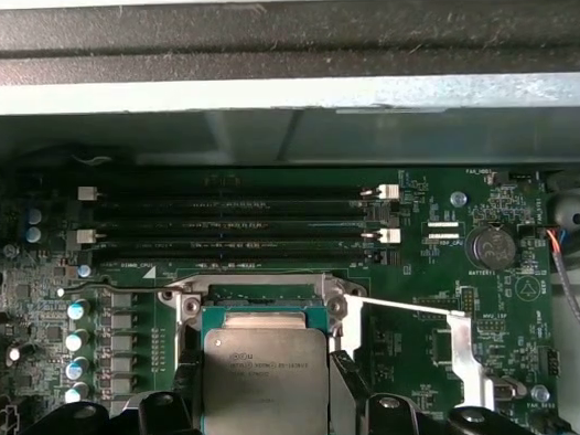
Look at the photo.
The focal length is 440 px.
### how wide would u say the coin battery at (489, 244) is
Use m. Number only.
0.024

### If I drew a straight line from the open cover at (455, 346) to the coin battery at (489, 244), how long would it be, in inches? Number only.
2.7

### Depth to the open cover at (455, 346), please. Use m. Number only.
0.164

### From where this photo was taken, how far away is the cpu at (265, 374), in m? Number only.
0.145

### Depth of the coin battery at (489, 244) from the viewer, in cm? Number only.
21.0

